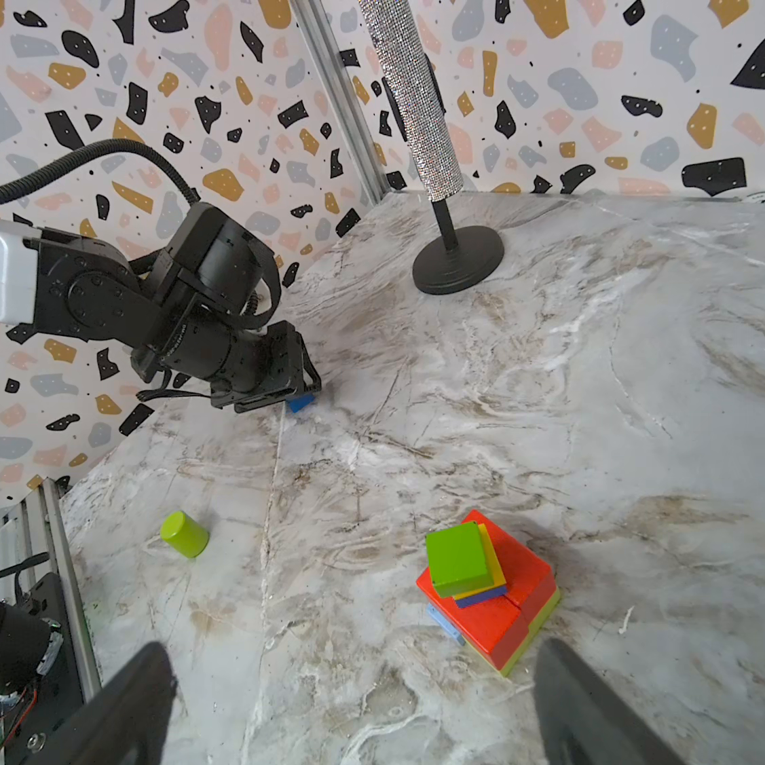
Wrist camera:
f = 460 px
Suppose someone at the camera is told the green block at pixel (456,555) is leftward of the lime cylinder at pixel (184,535). Were they told the truth? Answer: no
Counting objects from the left edge of the photo, would the lime cylinder at pixel (184,535) be counted before the green block at pixel (456,555)? Answer: yes
